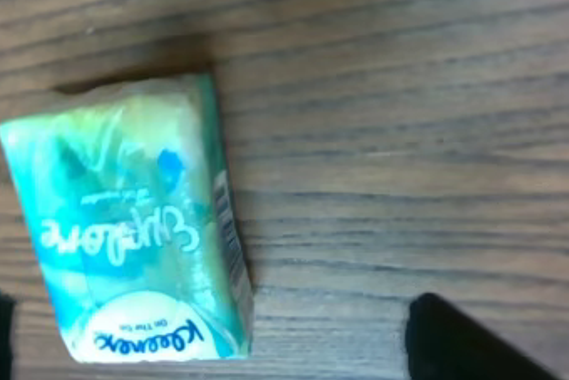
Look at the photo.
The teal packet at [116, 158]: offset from the fingertips, in the hand frame in mm?
26 mm left, 9 mm up, 43 mm forward.
